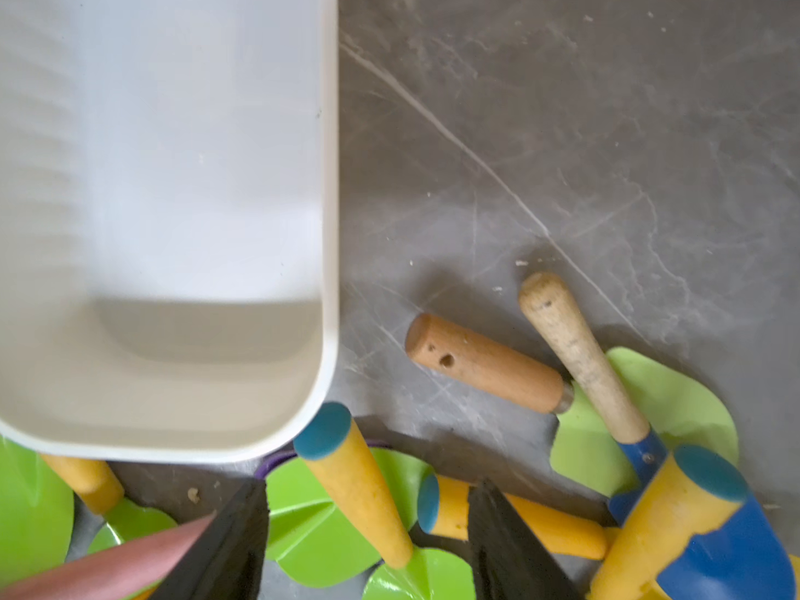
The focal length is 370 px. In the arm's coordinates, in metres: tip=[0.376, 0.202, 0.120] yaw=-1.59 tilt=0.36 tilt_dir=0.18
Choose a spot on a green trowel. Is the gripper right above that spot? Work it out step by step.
Green trowel: pixel (340, 458)
Where the gripper would land: (373, 361)
Offset right in the image: about -0.012 m
Offset up in the image: about -0.019 m
Image right, in the arm's axes = (cos(yaw), sin(yaw)) = (cos(-1.59), sin(-1.59)) = (-0.019, -1.000)
Image up, in the arm's axes = (-sin(yaw), cos(yaw)) = (1.000, -0.019)
Move = offset right * image right + offset up * image up = -0.012 * (-0.019, -1.000) + (-0.019) * (1.000, -0.019) = (-0.019, 0.012) m
Target = tip + move = (0.376, 0.202) + (-0.019, 0.012) = (0.357, 0.214) m
Distance to move = sqrt((-0.019)^2 + 0.012^2) = 0.022 m
Lined up (within 0.02 m)? 0.022 >= 0.02, so no
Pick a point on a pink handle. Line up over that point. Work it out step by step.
Pink handle: pixel (109, 572)
Where the gripper would land: (373, 361)
Offset right in the image: about -0.118 m
Offset up in the image: about -0.079 m
Image right, in the arm's axes = (cos(yaw), sin(yaw)) = (cos(-1.59), sin(-1.59)) = (-0.019, -1.000)
Image up, in the arm's axes = (-sin(yaw), cos(yaw)) = (1.000, -0.019)
Move = offset right * image right + offset up * image up = -0.118 * (-0.019, -1.000) + (-0.079) * (1.000, -0.019) = (-0.077, 0.120) m
Target = tip + move = (0.376, 0.202) + (-0.077, 0.120) = (0.299, 0.322) m
Distance to move = sqrt((-0.077)^2 + 0.120^2) = 0.143 m
Already lined up (within 0.02 m)? 0.143 >= 0.02, so no
